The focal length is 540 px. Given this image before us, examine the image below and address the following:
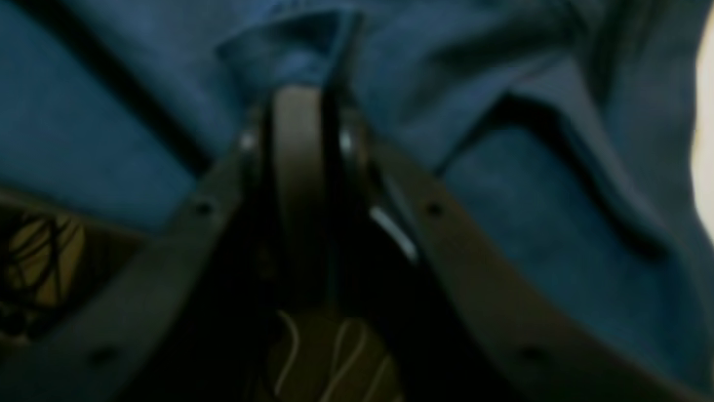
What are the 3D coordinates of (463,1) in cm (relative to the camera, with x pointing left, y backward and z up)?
(-3.1, -15.5, 5.8)

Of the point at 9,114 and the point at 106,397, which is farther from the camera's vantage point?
the point at 9,114

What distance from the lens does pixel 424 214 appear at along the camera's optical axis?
0.268 ft

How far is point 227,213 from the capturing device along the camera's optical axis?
8.2 cm

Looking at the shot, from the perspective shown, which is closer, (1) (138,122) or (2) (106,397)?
(2) (106,397)

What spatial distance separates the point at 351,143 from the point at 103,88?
0.370 feet

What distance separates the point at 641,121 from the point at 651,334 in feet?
0.210

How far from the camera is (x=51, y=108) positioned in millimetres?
168

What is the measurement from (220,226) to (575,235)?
4.35 inches

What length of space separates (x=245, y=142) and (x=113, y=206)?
0.277 feet

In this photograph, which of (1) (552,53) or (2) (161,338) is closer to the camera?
(2) (161,338)

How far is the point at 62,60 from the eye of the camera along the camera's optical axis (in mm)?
171

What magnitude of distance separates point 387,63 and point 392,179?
71 millimetres

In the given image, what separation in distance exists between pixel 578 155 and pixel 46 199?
161mm

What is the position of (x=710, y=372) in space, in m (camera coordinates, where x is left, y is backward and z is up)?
(-0.086, -0.139, -0.042)

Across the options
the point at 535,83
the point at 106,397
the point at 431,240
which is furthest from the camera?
the point at 535,83

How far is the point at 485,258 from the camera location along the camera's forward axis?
0.073m

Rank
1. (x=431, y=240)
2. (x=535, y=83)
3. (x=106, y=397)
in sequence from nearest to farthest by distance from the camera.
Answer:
(x=106, y=397)
(x=431, y=240)
(x=535, y=83)

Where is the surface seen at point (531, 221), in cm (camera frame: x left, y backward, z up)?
(-4.9, -15.5, -0.6)

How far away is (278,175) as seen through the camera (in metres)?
0.098

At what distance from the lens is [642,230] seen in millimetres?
145

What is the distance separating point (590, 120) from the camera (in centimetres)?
15.1

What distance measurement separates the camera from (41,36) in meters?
0.173
